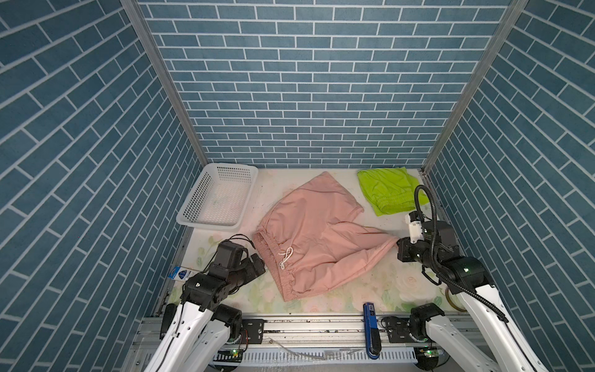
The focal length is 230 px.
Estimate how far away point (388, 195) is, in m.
1.097
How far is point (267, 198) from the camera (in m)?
1.121
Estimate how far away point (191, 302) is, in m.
0.491
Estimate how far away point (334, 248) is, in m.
0.924
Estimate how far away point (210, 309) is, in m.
0.499
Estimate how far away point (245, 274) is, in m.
0.676
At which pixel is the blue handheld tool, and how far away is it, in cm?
(369, 309), 76.5 cm
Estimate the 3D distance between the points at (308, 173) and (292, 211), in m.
0.271
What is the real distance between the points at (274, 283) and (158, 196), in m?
0.548
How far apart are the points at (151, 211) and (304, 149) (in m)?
0.718
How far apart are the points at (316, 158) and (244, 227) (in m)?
0.524
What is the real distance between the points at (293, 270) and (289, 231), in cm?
17.1
